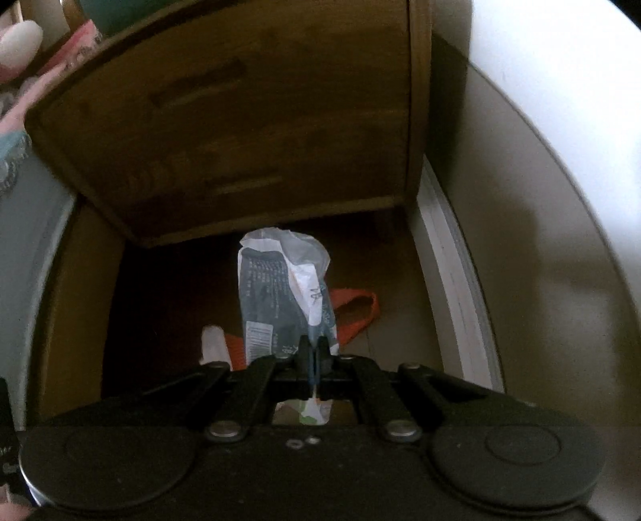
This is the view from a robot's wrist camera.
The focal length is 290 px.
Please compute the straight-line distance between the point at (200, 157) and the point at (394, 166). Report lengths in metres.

approx. 0.273 metres

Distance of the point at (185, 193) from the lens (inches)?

approx. 15.5 inches

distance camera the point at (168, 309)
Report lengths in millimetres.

approx. 562 millimetres

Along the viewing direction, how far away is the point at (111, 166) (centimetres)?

approx. 31.8 centimetres

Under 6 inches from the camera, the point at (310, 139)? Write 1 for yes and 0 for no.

0

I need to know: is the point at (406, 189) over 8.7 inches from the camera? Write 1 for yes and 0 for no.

1

